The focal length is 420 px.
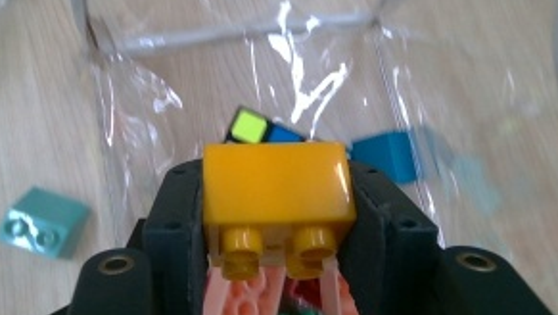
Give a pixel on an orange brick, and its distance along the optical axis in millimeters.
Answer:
[279,185], 91 millimeters

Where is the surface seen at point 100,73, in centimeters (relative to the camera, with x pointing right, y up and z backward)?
(-11.2, 5.2, -25.2)

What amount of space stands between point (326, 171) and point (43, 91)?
0.217 m

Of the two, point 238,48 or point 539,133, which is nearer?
point 238,48

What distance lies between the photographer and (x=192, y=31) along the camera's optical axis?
0.274 metres

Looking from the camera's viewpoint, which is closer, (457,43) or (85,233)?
(85,233)

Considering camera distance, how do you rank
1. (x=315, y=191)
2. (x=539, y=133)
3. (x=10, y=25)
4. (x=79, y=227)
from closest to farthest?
(x=315, y=191) → (x=79, y=227) → (x=10, y=25) → (x=539, y=133)

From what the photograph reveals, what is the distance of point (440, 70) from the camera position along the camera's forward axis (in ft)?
1.033

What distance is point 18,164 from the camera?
22.6 centimetres

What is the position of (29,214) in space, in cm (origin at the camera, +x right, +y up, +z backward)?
(-12.5, -2.8, -19.6)

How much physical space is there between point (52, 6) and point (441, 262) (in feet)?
0.912

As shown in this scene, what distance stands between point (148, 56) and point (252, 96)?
7.2 centimetres

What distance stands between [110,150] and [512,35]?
0.310 metres

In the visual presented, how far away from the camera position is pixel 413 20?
32.1 centimetres

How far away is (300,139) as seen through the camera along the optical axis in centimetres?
21.1

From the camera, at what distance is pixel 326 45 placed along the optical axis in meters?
0.297

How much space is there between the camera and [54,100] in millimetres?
241

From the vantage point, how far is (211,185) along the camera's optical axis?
0.295ft
